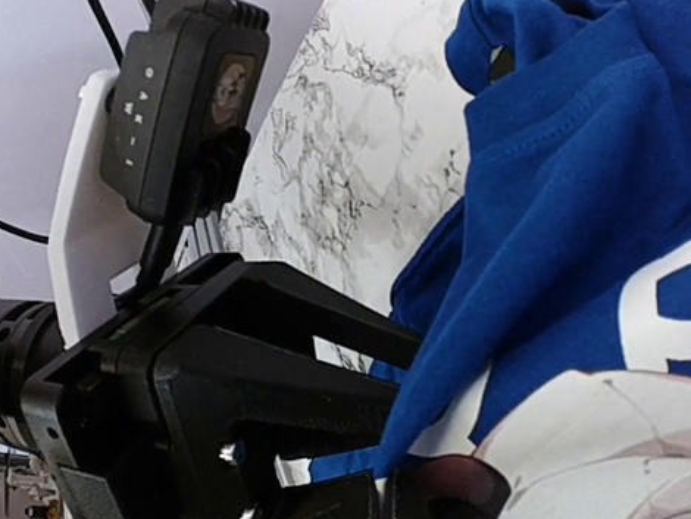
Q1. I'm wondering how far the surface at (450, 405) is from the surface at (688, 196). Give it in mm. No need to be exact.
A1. 85 millimetres

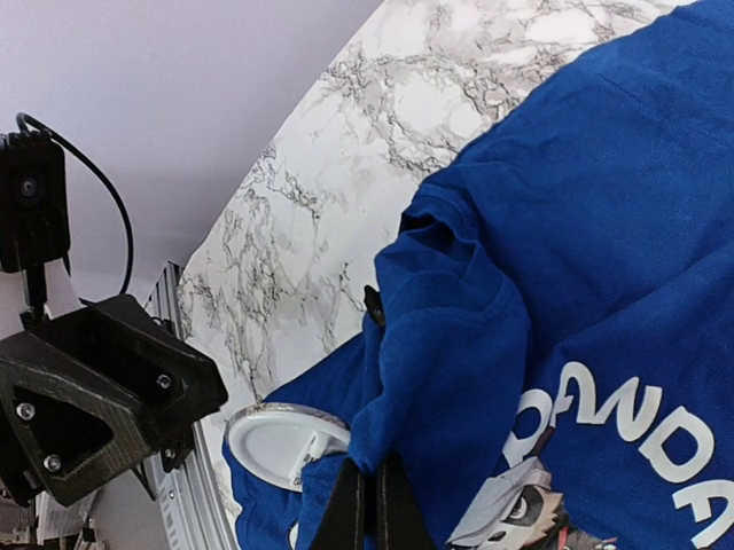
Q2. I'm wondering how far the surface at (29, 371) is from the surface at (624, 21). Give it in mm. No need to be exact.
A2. 349 millimetres

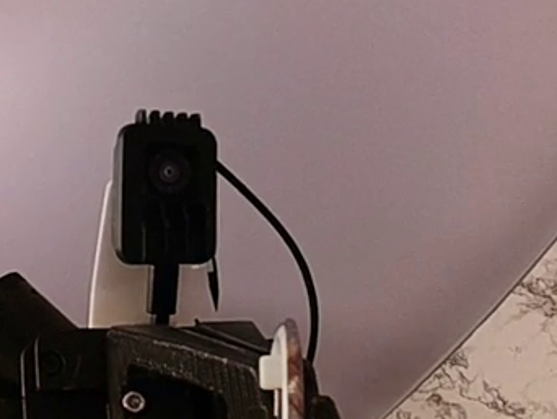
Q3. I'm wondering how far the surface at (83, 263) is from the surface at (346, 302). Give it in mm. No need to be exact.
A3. 324 millimetres

